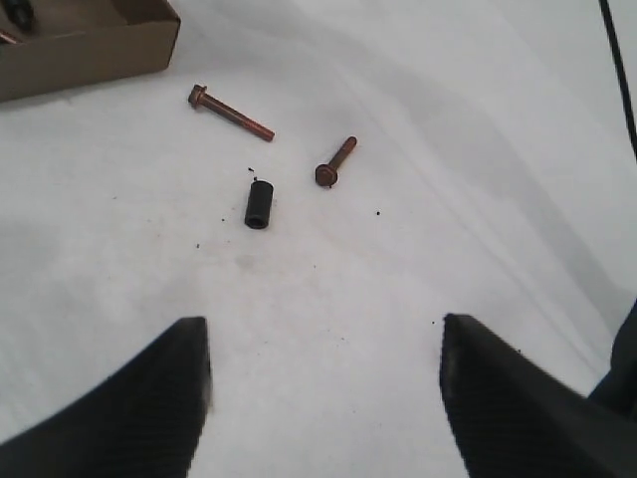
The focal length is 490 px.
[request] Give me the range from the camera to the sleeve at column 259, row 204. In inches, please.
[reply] 14.0 in
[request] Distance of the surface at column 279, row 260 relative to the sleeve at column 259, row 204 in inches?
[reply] 1.7 in
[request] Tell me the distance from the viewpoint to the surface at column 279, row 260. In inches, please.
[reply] 14.1 in
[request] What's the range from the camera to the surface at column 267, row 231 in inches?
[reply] 14.4 in
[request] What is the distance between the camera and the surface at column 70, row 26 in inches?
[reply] 15.0 in
